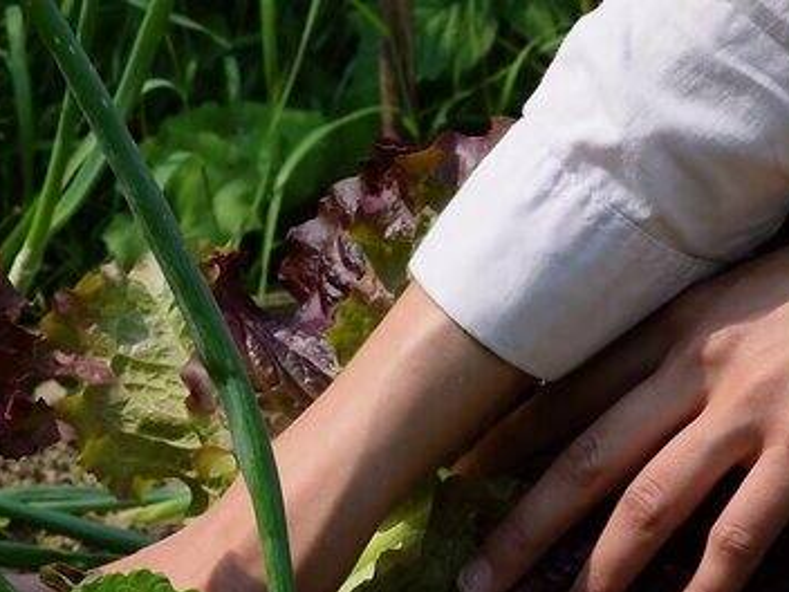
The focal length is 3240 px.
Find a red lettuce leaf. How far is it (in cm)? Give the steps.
Pixel: (341, 270)
Opposite edges: (202, 407), (498, 119)
Apparent size = sqrt((498 - 202)^2 + (407 - 119)^2) = 413 px
Physical size: about 17.3 cm
Depth = focal length * physical size / apparent size = 3240 * 17.3 / 413 = 135.7 cm
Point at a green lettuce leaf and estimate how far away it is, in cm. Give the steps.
Pixel: (135, 386)
Opposite edges: (95, 272), (196, 503)
Apparent size = sqrt((196 - 95)^2 + (503 - 272)^2) = 252 px
Physical size: about 11.0 cm
Depth = focal length * physical size / apparent size = 3240 * 11.0 / 252 = 141.4 cm
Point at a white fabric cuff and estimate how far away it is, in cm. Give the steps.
Pixel: (545, 261)
Opposite edges: (435, 223), (664, 301)
Apparent size = sqrt((664 - 435)^2 + (301 - 223)^2) = 242 px
Physical size: about 9.2 cm
Depth = focal length * physical size / apparent size = 3240 * 9.2 / 242 = 123.2 cm
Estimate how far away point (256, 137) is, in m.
1.906
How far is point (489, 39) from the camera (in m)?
1.938
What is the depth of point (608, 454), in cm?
122.2
